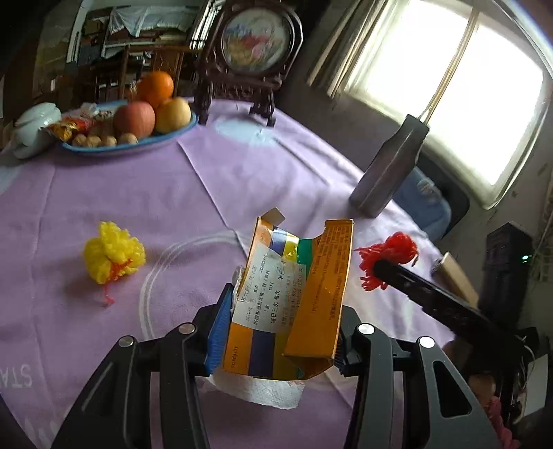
Question: Pick the nearer of the surface at (285,124) and the surface at (258,147).
A: the surface at (258,147)
B: the surface at (285,124)
Answer: A

Question: Taking depth into account, what's the distance between the surface at (261,278) and the surface at (418,140)?
A: 349 mm
B: 196 mm
Answer: A

Question: From where this photo was taken, how far away is the surface at (261,278)?
A: 114 mm
B: 794 mm
C: 218 mm
D: 416 mm
Answer: A

Question: is the camera less than 47 mm away from the surface at (439,303)
A: Yes
B: No
Answer: B

Question: Guess how far the surface at (418,140) is from the lens.
A: 532 mm
B: 145 mm
C: 278 mm
Answer: C

Question: distance from camera to the surface at (313,315)?
A: 50 mm
B: 88 mm
C: 156 mm
D: 277 mm
Answer: B

Question: What's the camera's distance to the surface at (253,223)?
A: 1193 mm
B: 553 mm
C: 119 mm
D: 256 mm
Answer: D

